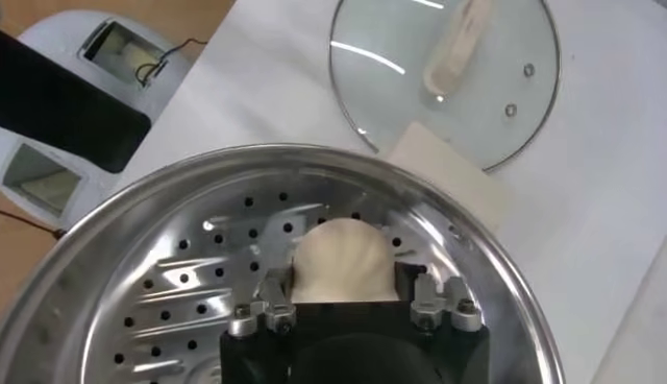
(1) Please compare pixel (x=130, y=215) and pixel (x=523, y=32) and say which is nearer to the camera.
Solution: Pixel (x=130, y=215)
(2) I'm trying to tell which is farther from the camera, pixel (x=486, y=114) or the steamer at (x=210, y=172).
Solution: Pixel (x=486, y=114)
(3) What distance is pixel (x=594, y=27) from the camera at?
Solution: 43.5 cm
(4) Camera distance of pixel (x=206, y=361)?
Solution: 24.2 cm
(5) Which is closer to where the photo was taken from, pixel (x=116, y=148) or pixel (x=159, y=127)?
Solution: Pixel (x=159, y=127)
(6) Judging from the image, how far is the steamer at (x=210, y=172) from pixel (x=116, y=148)?
Solution: 76.6 cm
